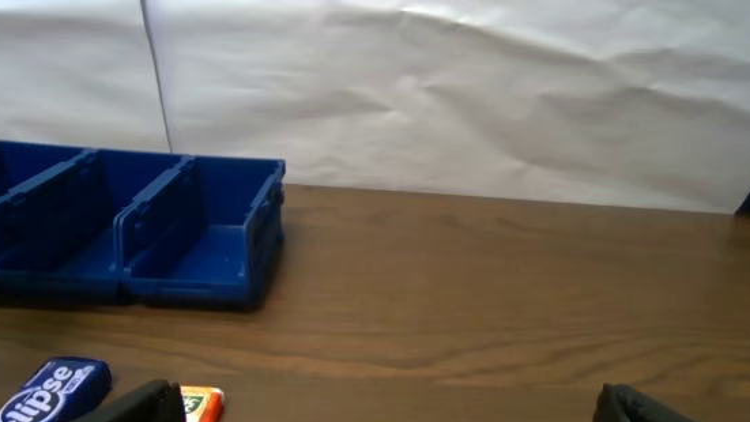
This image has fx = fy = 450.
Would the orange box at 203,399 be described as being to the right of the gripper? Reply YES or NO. NO.
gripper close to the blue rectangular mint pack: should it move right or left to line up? Left.
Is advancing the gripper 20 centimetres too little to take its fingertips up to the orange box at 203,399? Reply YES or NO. NO.
